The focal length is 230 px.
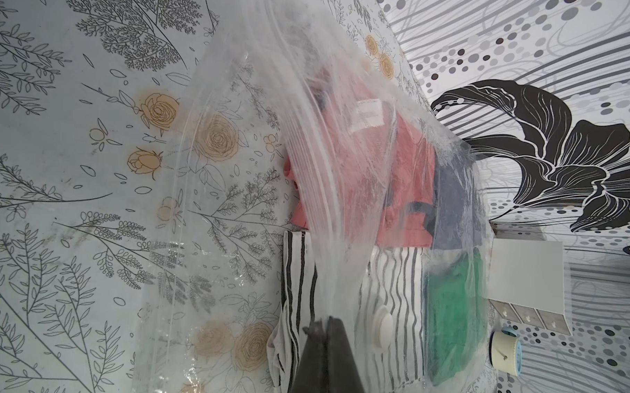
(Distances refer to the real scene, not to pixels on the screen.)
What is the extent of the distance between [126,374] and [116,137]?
6.00 inches

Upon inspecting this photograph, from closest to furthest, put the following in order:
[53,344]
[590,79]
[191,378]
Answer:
[53,344] < [191,378] < [590,79]

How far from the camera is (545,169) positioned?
1.567 ft

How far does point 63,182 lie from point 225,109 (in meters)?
0.118

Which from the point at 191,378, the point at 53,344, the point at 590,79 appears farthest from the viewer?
the point at 590,79

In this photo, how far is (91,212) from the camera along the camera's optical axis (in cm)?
15.8

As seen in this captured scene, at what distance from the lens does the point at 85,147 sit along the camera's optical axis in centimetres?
15.7

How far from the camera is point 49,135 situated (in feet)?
0.486

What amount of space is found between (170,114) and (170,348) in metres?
0.168

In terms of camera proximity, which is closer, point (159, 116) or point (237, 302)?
point (159, 116)

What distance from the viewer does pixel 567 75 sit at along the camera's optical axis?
0.348m

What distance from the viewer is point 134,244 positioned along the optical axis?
6.69 inches

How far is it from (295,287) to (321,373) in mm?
165

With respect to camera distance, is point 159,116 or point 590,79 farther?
point 590,79

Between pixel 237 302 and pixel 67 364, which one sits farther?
pixel 237 302

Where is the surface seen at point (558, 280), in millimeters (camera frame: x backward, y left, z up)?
(-525, -569, -183)

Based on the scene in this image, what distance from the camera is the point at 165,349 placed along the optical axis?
6.99 inches

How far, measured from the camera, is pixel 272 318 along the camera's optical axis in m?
0.231

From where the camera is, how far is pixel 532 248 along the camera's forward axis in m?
0.591

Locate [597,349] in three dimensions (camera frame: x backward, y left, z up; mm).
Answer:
(-594, -754, -383)

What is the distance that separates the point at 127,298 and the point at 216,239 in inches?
2.64

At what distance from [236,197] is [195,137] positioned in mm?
57

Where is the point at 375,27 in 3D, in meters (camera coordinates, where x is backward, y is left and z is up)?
(-0.363, -0.095, 0.248)
